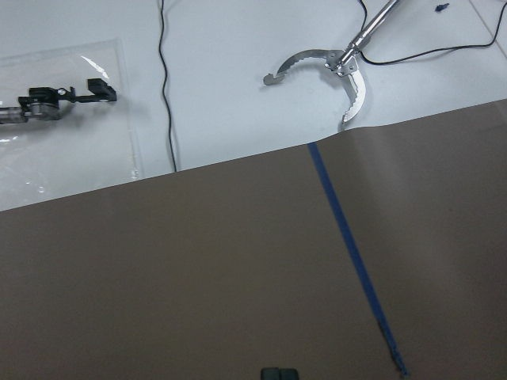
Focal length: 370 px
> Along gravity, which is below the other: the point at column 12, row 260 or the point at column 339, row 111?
point at column 339, row 111
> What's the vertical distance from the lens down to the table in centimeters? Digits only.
47.9
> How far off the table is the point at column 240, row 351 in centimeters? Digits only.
10.4
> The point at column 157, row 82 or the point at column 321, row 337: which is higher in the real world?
point at column 321, row 337
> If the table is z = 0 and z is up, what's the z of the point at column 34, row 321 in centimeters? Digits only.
10.3
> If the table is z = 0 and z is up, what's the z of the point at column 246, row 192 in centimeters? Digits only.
10.4
